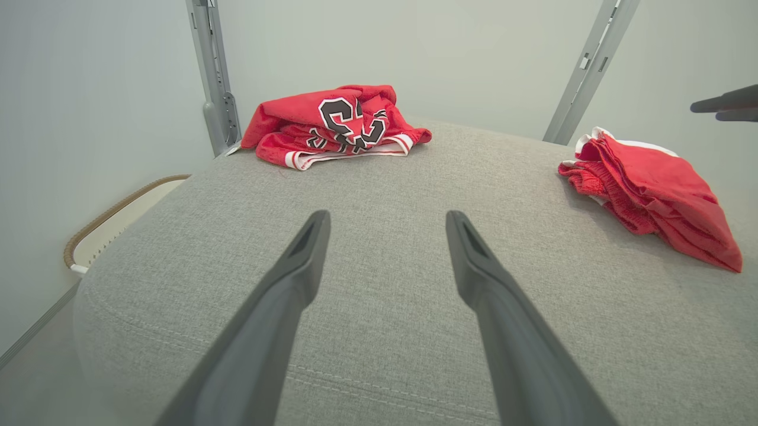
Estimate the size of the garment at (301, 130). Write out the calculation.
Physical span ≈ 22.0 cm
Opposite edges: (242, 139), (402, 117)
Span in the image = √((402 − 242)² + (139 − 117)²) = 162 px
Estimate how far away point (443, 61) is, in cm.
76.6
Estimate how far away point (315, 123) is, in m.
0.337
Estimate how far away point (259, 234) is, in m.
0.269
